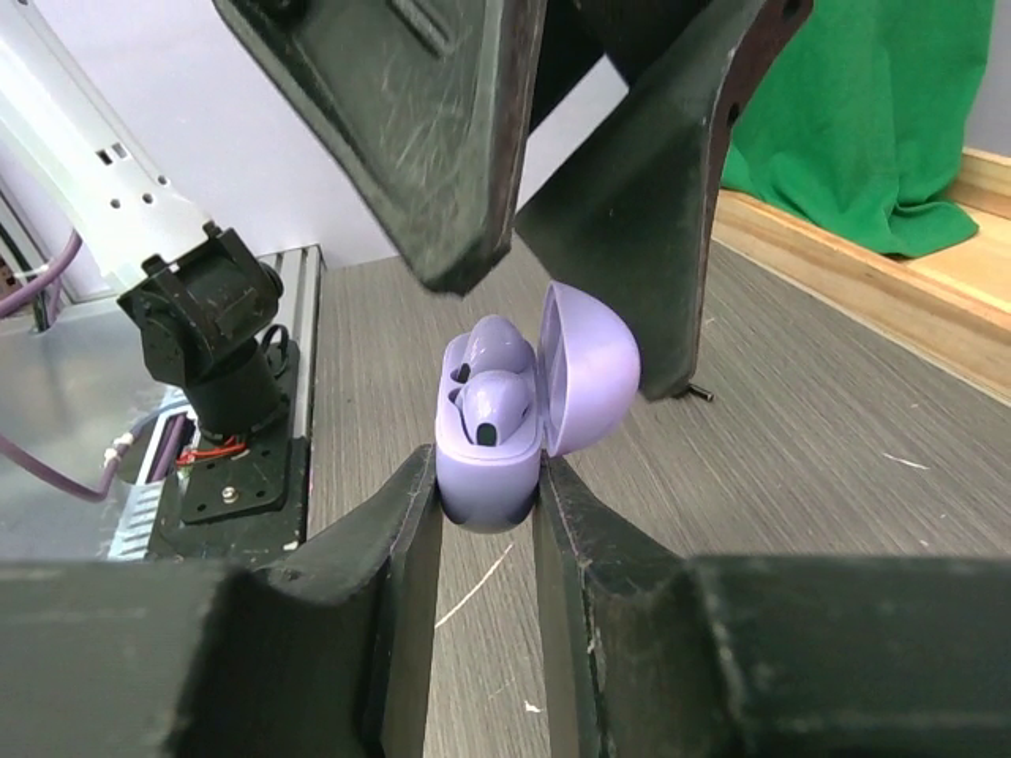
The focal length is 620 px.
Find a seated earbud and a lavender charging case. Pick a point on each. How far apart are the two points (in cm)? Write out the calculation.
Seated earbud: pixel (493, 401), depth ≈ 11.4 cm
Lavender charging case: pixel (580, 378), depth ≈ 10.7 cm
Offset in the image plane ≈ 1.6 cm
Depth offset = 11.4 − 10.7 = 0.7 cm
Straight-line distance = √(offset in the image plane² + depth offset²) = √(1.6² + 0.7²) = 1.7 cm
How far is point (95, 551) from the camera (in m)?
0.406
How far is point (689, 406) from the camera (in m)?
0.439
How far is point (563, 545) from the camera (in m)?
0.086
